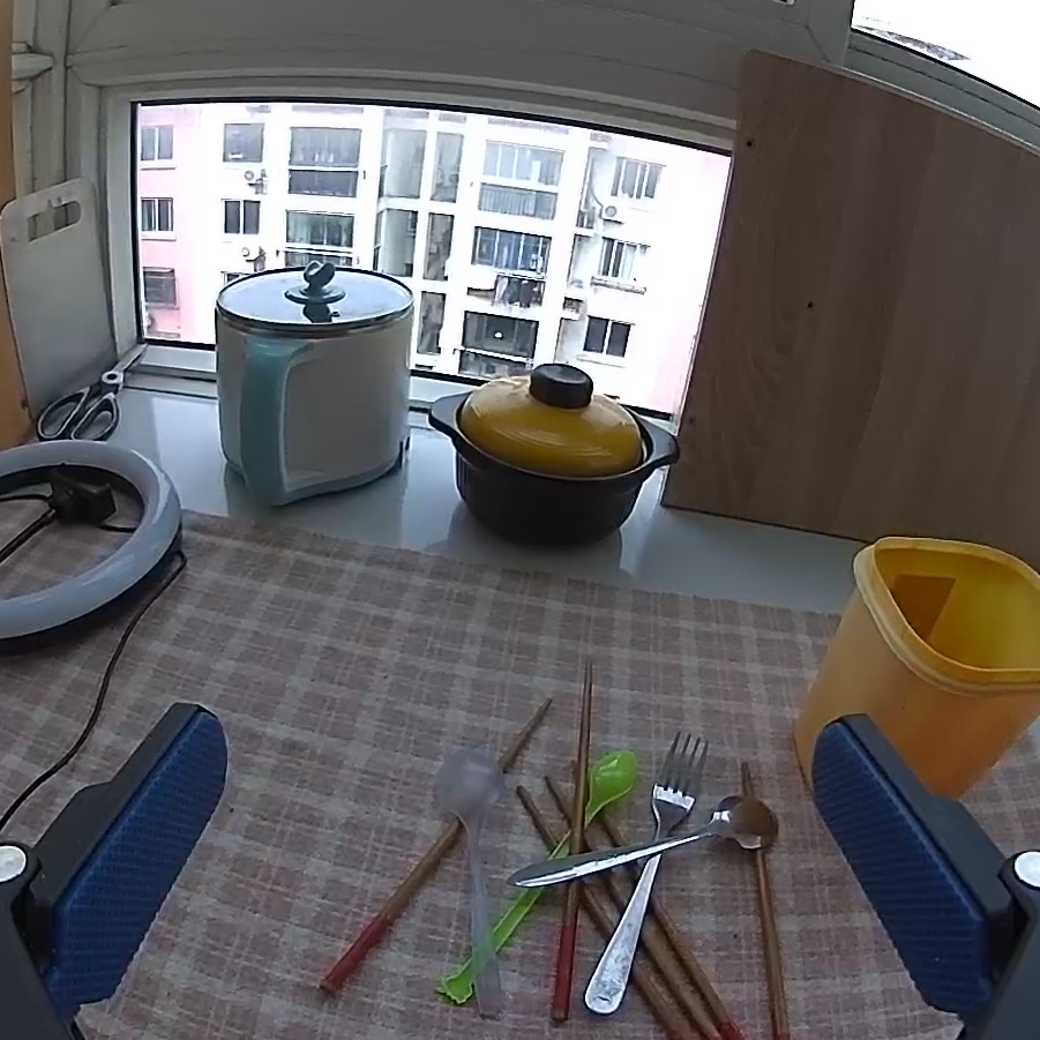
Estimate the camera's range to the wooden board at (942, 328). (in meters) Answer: 0.507 m.
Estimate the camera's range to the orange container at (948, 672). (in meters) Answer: 0.267 m.
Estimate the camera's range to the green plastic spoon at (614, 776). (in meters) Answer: 0.350 m.
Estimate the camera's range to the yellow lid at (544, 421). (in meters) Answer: 0.498 m.
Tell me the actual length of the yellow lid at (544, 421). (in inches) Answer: 5.2 in.
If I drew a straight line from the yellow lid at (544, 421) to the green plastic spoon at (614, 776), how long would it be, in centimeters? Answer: 25.1 cm.
